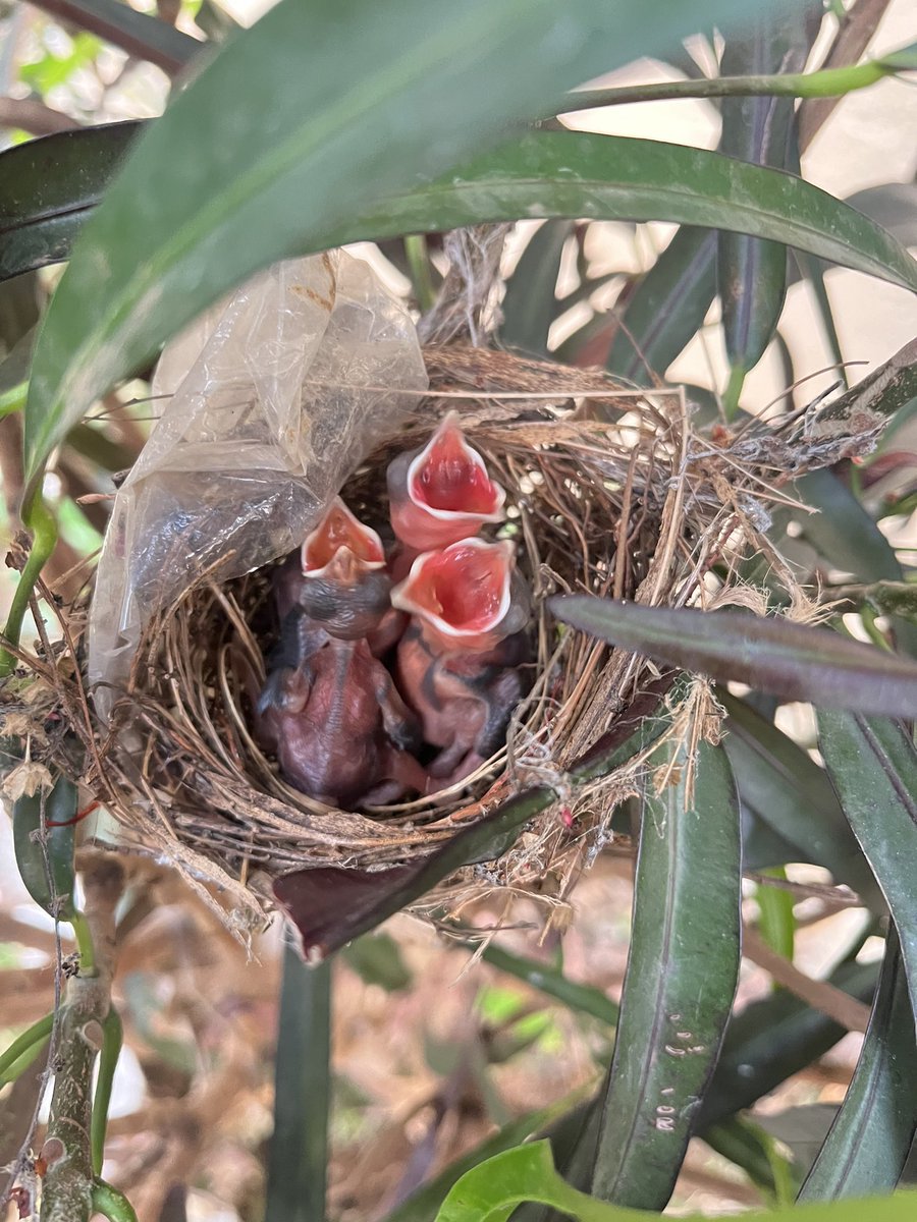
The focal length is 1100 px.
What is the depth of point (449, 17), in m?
0.089
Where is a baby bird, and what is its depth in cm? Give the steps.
Position in the image: (337, 678)
Opposite edges: (330, 509), (347, 806)
Size in pixels = √((347 - 330)² + (806 - 509)²) = 297 px
Actual size ≈ 5.5 cm
Depth = focal length × actual size / size in pixels = 1100 × 5.5 / 297 = 20.4 cm
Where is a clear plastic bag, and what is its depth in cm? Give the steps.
Position in the image: (251, 439)
Opposite edges: (90, 677), (372, 270)
Size in pixels = √((372 - 90)² + (677 - 270)²) = 495 px
Actual size ≈ 8.0 cm
Depth = focal length × actual size / size in pixels = 1100 × 8.0 / 495 = 17.8 cm
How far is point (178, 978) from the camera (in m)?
0.261
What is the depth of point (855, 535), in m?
0.171
